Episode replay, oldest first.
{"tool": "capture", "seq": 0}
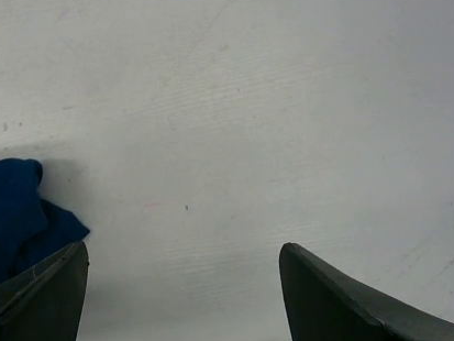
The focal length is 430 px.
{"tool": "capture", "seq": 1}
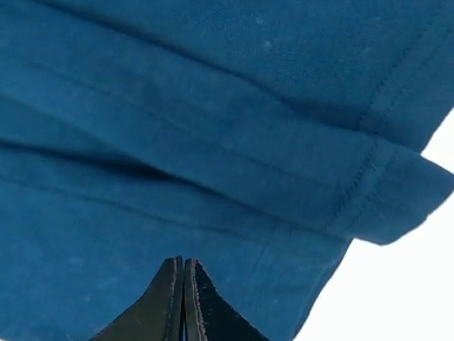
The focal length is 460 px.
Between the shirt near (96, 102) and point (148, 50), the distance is 23 mm.
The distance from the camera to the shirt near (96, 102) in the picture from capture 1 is 143 mm.
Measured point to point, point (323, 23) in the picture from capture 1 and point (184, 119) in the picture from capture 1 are 49 mm apart.
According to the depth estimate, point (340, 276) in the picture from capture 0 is 112 mm from the camera.
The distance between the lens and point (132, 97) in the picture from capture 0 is 390 mm.
